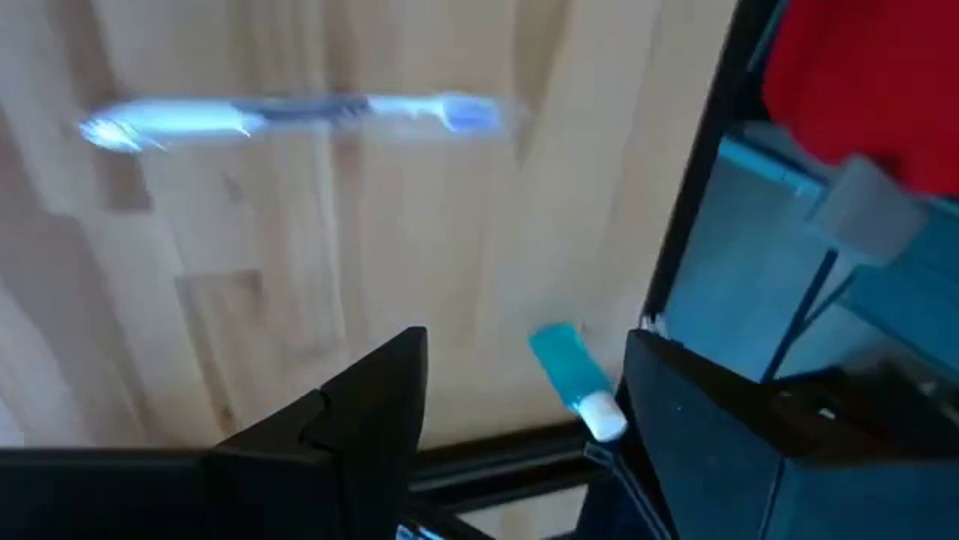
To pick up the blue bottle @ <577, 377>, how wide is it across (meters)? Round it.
0.03 m
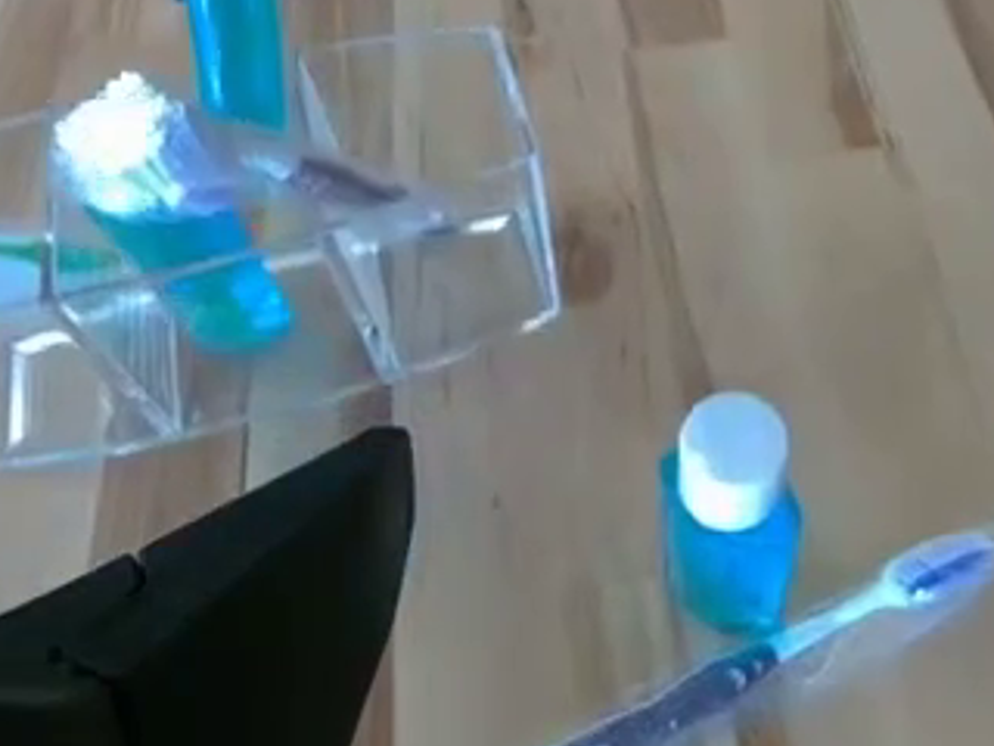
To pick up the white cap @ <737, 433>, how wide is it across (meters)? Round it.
0.02 m
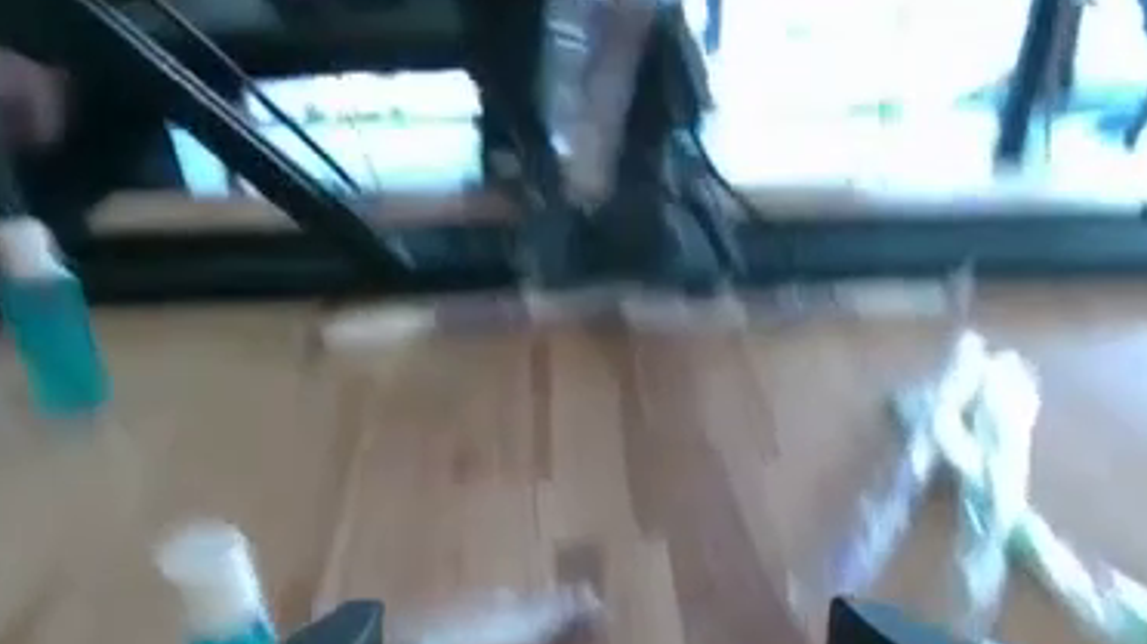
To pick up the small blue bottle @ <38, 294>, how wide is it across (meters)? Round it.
0.04 m
